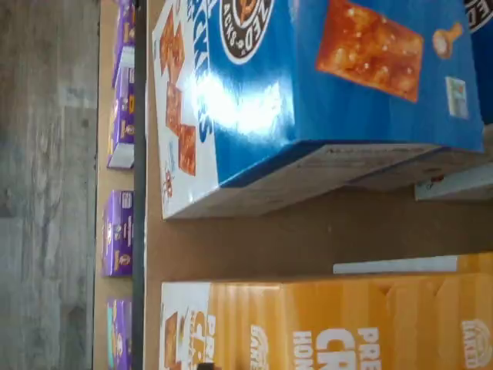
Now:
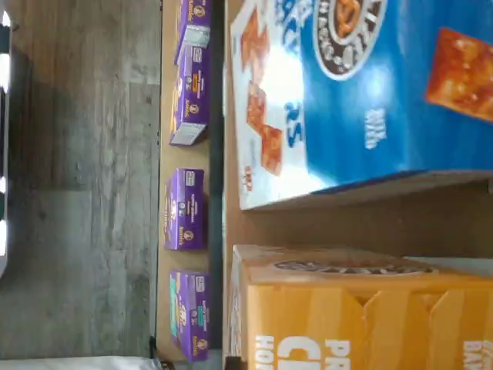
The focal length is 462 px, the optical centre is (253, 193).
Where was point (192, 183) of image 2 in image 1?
[128, 205]
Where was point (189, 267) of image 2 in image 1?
[125, 293]
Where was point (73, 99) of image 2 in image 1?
[3, 121]
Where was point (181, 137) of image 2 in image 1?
[118, 159]
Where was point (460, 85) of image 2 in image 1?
[351, 54]
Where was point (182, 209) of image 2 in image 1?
[118, 232]
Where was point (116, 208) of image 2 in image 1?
[49, 236]
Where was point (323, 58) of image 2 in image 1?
[228, 44]
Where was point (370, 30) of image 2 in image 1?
[267, 6]
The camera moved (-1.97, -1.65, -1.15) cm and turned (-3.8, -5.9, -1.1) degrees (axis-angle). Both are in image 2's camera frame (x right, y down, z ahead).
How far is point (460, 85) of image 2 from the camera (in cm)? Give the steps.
Same point in image 1: (351, 54)
Lens distortion: small
Without the rotation = (351, 54) rotated by (3.8, 5.9, 1.1) degrees = (408, 18)
Parallax in y = 18 - 85 = -67 px
Pixels from centre = 18 - 193 = -175 px
Depth = (focal length * move down - pixels from centre * move ahead) / parallax = (462 * (-1.65) - (-175) * (-1.15)) / (-67) = (-762.3 - 201.25) / (-67) = -963.55 / (-67) = 14.4 cm
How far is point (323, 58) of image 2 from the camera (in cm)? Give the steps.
Same point in image 1: (228, 44)
Lens distortion: small
Without the rotation = (228, 44) rotated by (3.8, 5.9, 1.1) degrees = (279, 9)
Parallax in y = 9 - 58 = -49 px
Pixels from centre = 9 - 193 = -184 px
Depth = (focal length * move down - pixels from centre * move ahead) / parallax = (462 * (-1.65) - (-184) * (-1.15)) / (-49) = (-762.3 - 211.6) / (-49) = -973.9 / (-49) = 19.9 cm
